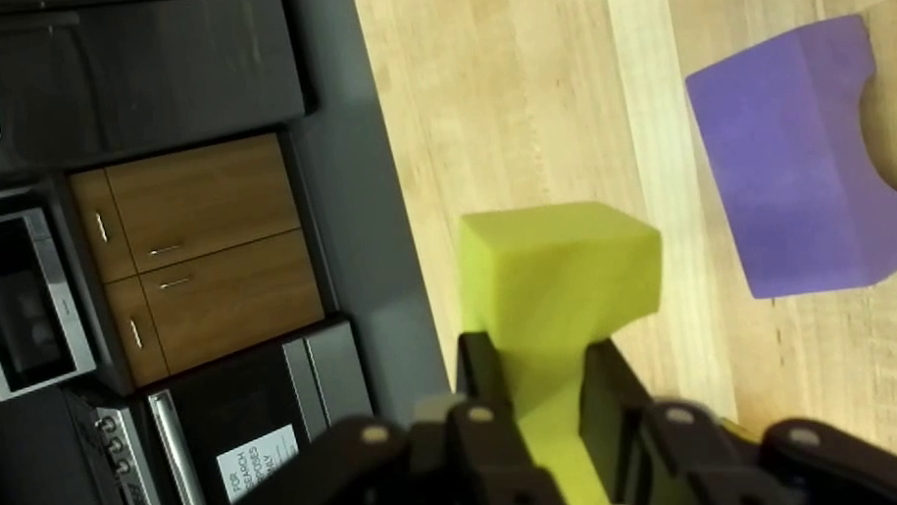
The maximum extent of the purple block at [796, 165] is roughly 0.077 metres.
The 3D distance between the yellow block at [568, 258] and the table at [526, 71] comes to 0.211 metres.
